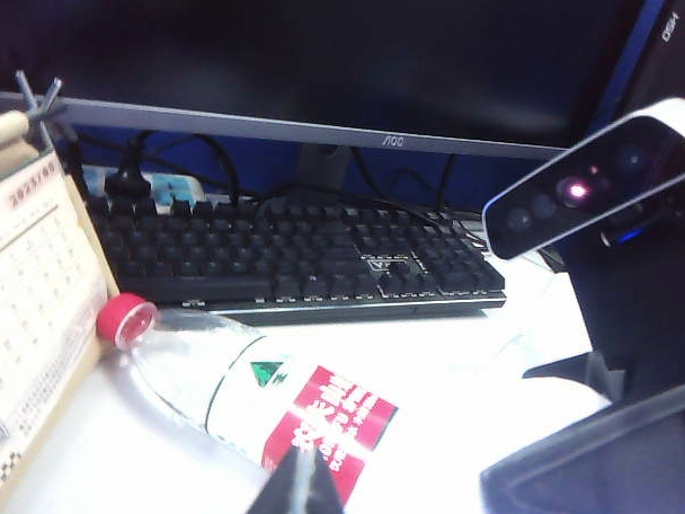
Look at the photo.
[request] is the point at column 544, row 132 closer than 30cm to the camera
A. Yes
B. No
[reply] B.
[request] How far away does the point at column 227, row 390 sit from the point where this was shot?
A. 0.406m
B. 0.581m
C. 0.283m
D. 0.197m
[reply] C.
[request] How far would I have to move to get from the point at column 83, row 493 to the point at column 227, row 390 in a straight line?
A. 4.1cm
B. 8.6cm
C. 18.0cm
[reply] B.
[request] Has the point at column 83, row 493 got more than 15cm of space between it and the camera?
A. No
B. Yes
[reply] B.
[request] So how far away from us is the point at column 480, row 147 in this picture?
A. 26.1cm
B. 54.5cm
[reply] B.
